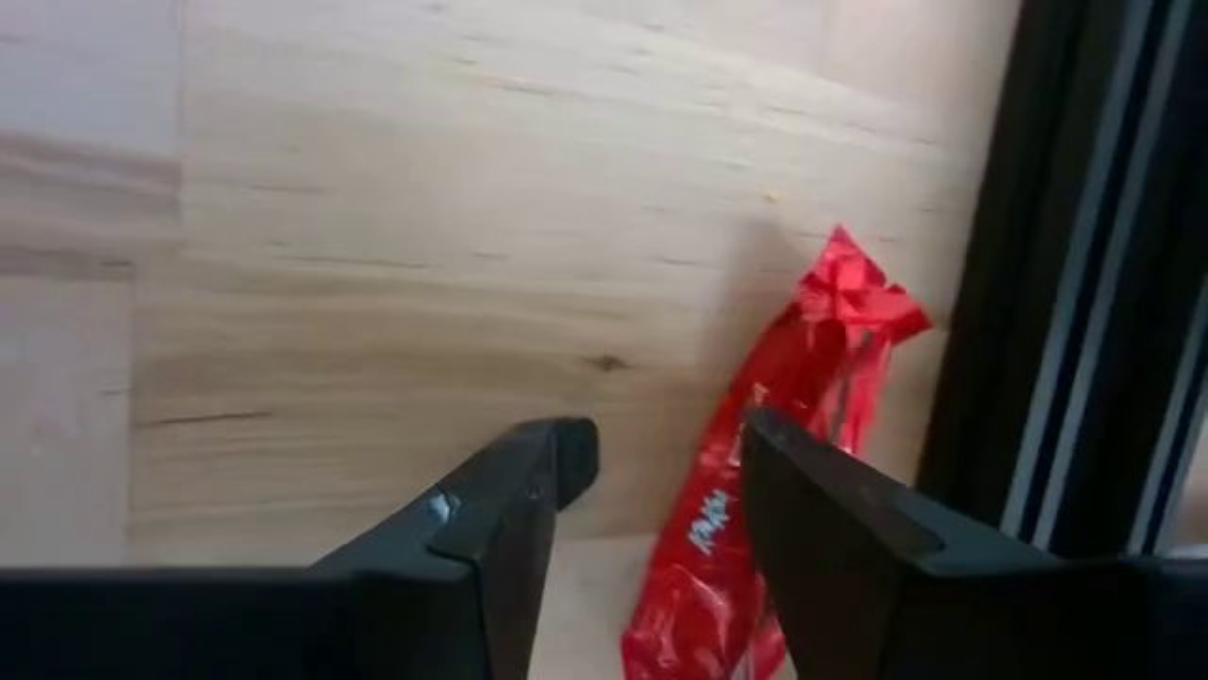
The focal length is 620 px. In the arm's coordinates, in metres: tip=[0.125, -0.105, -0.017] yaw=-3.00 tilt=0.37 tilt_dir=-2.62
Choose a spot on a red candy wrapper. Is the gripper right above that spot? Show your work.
Red candy wrapper: at (703, 633)
Spot straight below the gripper: (651, 433)
Offset right in the picture ≈ 0.006 m
Offset up in the picture ≈ -0.036 m
Picture right, in the arm's axes = (cos(yaw), sin(yaw)) = (cos(-3.00), sin(-3.00)) = (-0.990, -0.141)
Picture up, in the arm's axes = (-sin(yaw), cos(yaw)) = (0.141, -0.990)
Move = offset right × picture right + offset up × picture up = 0.006 × (-0.990, -0.141) + (-0.036) × (0.141, -0.990) = (-0.011, 0.035) m
Goal = tip + move = (0.125, -0.105) + (-0.011, 0.035) = (0.114, -0.070) m
Length of the move = √((-0.011)² + 0.035²) = 0.037 m
Lined up (within 0.02 m)? 0.037 ≥ 0.02, so no
